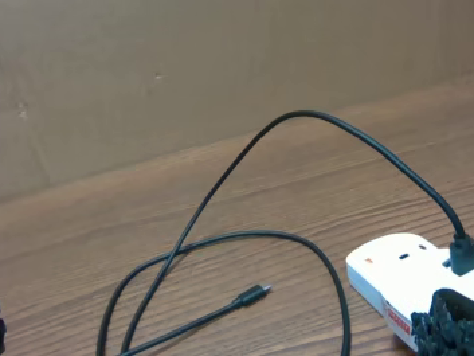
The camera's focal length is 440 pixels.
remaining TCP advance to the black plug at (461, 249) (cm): 14.1
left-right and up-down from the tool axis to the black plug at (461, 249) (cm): 14.5 right, then 8.9 down
